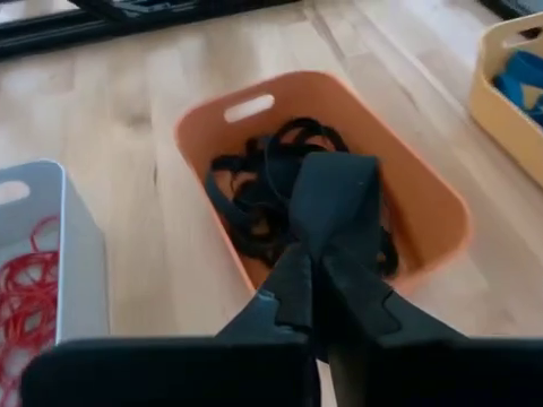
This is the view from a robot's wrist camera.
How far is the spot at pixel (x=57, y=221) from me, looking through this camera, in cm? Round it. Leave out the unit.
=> 32
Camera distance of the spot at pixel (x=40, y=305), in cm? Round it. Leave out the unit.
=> 28
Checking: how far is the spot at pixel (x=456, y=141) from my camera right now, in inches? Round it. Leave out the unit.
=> 14
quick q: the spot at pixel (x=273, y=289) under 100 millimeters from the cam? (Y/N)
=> Y.
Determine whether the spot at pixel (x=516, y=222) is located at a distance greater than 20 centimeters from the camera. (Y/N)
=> Y.
